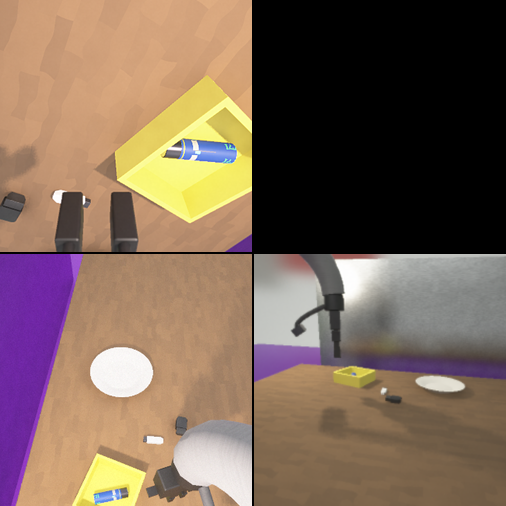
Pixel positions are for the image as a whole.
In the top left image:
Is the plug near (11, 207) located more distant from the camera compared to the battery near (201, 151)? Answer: Yes
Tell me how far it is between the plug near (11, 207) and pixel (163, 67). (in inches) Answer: 9.4 inches
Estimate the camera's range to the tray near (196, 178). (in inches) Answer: 11.1 inches
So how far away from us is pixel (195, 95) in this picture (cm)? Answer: 20.2 centimetres
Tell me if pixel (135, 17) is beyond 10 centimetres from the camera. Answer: Yes
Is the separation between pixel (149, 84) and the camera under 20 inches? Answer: Yes
